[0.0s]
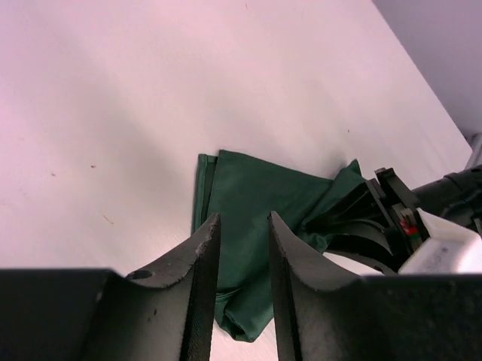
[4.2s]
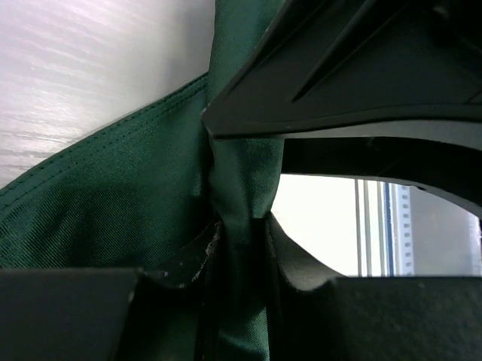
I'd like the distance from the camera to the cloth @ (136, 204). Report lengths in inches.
4.7 inches
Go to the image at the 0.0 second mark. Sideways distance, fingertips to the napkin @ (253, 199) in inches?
0.4 inches right
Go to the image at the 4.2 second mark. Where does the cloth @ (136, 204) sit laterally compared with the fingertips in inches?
1.7 inches left
